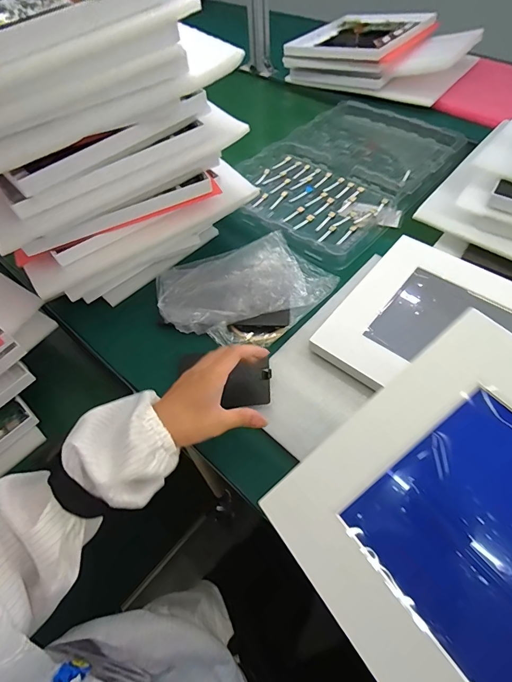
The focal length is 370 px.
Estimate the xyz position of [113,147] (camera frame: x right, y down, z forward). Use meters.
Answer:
(-0.163, -0.222, 0.421)

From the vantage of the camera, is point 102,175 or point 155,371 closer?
point 102,175

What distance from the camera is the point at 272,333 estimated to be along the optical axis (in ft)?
1.671

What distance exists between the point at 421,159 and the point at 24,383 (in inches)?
31.97

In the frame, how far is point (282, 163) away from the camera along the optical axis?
75.5 centimetres

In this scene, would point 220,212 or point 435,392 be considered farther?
point 220,212

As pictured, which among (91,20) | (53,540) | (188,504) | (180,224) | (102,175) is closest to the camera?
(53,540)

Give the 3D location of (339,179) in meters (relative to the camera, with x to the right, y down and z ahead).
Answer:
(0.161, -0.310, 0.706)

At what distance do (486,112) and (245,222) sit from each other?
61.9cm

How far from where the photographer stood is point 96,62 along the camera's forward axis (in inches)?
13.55

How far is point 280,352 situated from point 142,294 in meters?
0.243

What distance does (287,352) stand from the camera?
1.609ft

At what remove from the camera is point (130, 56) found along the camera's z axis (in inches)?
14.14

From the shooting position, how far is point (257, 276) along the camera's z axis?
1.663 feet

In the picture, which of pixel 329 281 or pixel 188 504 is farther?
pixel 188 504

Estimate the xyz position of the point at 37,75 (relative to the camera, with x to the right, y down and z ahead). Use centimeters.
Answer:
(-19.0, -23.2, 32.0)

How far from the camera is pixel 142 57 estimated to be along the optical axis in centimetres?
36.6

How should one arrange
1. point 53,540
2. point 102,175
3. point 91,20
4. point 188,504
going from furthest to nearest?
point 188,504, point 102,175, point 91,20, point 53,540

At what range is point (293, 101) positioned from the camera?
979 mm

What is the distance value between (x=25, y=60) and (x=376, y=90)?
805 mm

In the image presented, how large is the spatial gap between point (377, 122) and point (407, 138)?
8.7 centimetres

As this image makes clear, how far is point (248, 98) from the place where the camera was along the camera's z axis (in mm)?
1052

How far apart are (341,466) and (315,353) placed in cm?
19.8
